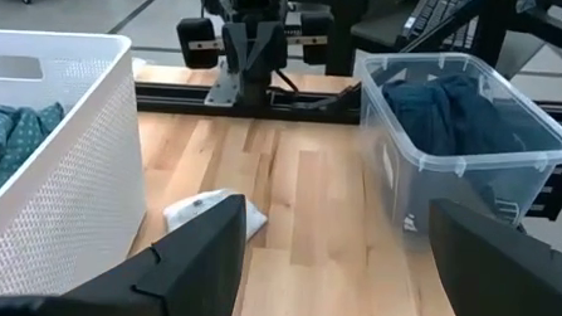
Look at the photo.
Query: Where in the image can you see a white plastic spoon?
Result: I can't spot any white plastic spoon.
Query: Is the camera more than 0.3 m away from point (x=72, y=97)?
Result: Yes.
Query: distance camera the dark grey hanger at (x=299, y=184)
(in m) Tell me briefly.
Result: I can't see the dark grey hanger here.
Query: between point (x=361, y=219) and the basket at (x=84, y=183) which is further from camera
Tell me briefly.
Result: Point (x=361, y=219) is further.
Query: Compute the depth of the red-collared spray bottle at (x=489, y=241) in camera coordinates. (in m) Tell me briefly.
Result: I can't tell, because I don't see any red-collared spray bottle.
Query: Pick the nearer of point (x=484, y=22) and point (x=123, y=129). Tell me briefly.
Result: That would be point (x=123, y=129).
